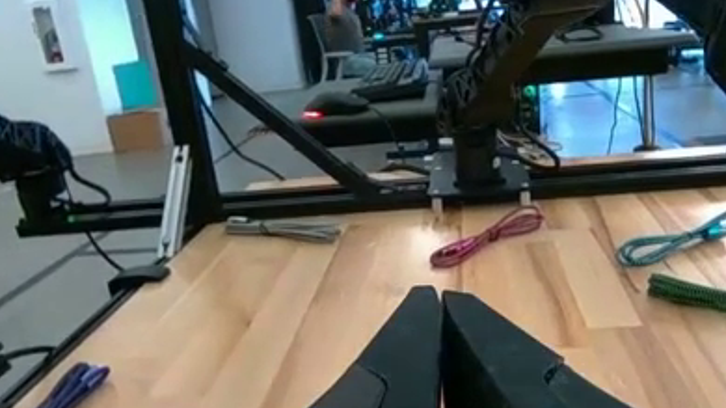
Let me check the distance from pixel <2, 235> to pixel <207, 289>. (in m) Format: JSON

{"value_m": 3.694}

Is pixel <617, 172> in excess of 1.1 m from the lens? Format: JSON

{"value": false}

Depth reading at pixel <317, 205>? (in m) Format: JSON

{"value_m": 0.780}

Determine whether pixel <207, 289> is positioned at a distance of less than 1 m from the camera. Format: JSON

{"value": true}

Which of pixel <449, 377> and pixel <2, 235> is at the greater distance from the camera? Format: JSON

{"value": "pixel <2, 235>"}

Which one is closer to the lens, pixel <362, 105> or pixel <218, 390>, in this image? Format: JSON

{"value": "pixel <218, 390>"}

